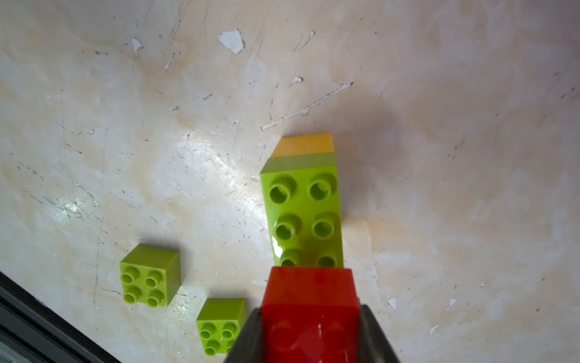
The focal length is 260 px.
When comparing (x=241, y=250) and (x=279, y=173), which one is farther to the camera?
(x=241, y=250)

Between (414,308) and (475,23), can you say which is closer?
(475,23)

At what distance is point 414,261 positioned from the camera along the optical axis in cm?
17.9

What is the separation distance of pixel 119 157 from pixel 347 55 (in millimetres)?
156

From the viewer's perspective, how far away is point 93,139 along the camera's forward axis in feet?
0.572

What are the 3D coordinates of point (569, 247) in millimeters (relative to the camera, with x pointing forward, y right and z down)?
(161, 188, 41)

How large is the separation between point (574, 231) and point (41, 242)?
1.242 ft

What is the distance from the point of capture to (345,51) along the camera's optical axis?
13.7 cm

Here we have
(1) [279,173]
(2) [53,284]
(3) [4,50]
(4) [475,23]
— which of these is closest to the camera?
(1) [279,173]

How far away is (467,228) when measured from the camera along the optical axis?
165 mm

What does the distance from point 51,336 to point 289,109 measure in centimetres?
28.9

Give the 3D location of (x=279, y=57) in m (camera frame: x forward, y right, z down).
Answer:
(0.143, -0.006, -0.065)

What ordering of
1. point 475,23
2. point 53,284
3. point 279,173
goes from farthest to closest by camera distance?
point 53,284
point 475,23
point 279,173

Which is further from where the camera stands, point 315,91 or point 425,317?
point 425,317

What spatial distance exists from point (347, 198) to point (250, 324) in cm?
10.2

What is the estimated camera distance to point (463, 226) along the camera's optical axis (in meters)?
0.165

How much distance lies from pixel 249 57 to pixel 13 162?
17.9cm

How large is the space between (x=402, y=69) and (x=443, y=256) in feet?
0.400

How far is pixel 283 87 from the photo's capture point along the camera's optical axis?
0.148 metres

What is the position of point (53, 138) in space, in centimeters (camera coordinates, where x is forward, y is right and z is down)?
(17.8, -15.3, -2.6)

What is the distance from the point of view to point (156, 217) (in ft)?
0.624

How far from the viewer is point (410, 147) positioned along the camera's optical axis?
5.94 inches

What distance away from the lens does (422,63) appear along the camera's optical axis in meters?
0.134
